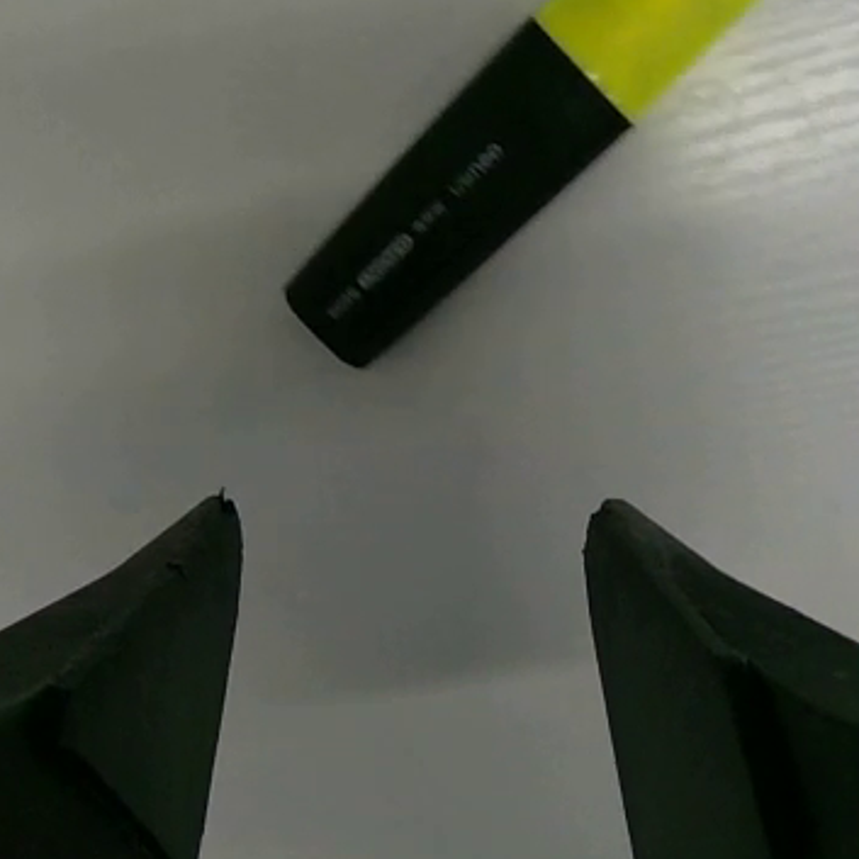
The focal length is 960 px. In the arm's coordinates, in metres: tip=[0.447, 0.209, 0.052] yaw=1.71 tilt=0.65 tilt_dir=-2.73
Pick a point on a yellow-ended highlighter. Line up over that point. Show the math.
Yellow-ended highlighter: at (502, 149)
Going straight down, the gripper lands at: (471, 415)
Error right in the picture ≈ 0.008 m
Error up in the picture ≈ 0.055 m
Picture right, in the arm's axes = (cos(yaw), sin(yaw)) = (cos(1.71), sin(1.71)) = (-0.139, 0.990)
Picture up, in the arm's axes = (-sin(yaw), cos(yaw)) = (-0.990, -0.139)
Move = error right · picture right + error up · picture up = 0.008 · (-0.139, 0.990) + 0.055 · (-0.990, -0.139) = (-0.056, 0.000) m
Target = tip + move = (0.447, 0.209) + (-0.056, 0.000) = (0.391, 0.209) m
Length of the move = √((-0.056)² + 0.000²) = 0.056 m
Lined up already (within 0.02 m)? 0.056 ≥ 0.02, so no
